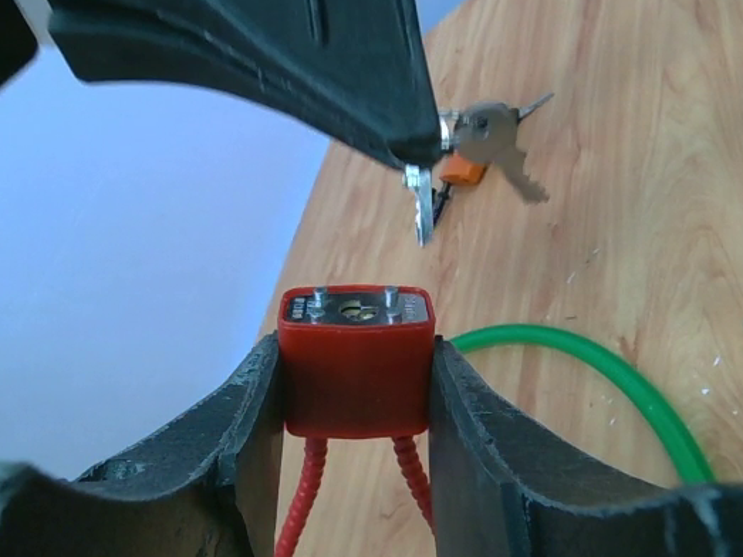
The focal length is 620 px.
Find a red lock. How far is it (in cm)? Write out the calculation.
Location: (355, 328)
Edges: (355, 286), (355, 438)
Size in pixels = 438 - 286 = 152 px
Real size ≈ 3.3 cm
Distance from the camera = focal length * real size / size in pixels = 620 * 3.3 / 152 = 13.5 cm
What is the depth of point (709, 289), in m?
0.281
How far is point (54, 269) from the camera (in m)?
0.648
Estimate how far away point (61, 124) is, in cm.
68.9
